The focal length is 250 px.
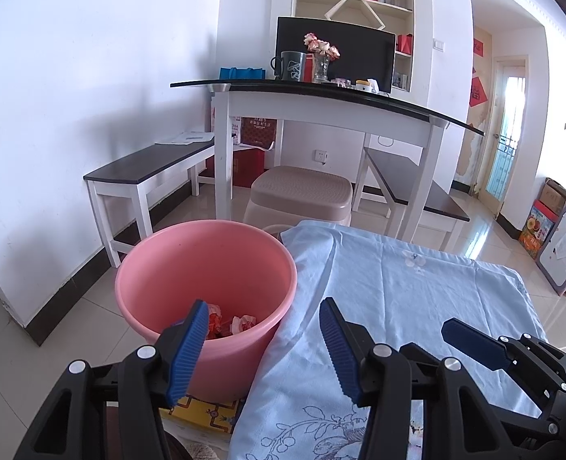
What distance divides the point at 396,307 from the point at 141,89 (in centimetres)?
132.3

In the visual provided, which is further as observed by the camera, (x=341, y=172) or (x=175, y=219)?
(x=341, y=172)

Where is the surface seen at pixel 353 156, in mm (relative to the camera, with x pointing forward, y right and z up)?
(1813, 548, 564)

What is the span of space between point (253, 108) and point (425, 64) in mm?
1589

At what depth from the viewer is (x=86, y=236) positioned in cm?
80.2

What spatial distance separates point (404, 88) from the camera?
1.492 m

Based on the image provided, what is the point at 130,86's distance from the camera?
2.826ft

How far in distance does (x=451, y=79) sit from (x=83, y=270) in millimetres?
2544

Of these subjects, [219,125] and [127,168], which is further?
[127,168]

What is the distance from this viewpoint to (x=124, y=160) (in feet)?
2.997

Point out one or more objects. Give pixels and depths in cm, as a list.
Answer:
- yellow box (207, 413): 31.9 cm
- light blue flowered cloth (409, 290): 34.2 cm
- pink plastic bucket (169, 266): 35.9 cm
- beige plastic stool (301, 192): 65.5 cm

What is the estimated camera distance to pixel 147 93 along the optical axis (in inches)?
39.13

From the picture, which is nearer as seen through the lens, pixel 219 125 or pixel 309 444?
pixel 309 444

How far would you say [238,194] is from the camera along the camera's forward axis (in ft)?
5.791

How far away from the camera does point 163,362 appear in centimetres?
6.9

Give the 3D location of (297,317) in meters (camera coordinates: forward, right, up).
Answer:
(0.277, 0.018, -0.101)

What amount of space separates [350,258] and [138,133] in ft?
3.818

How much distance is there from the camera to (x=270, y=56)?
4.957 ft
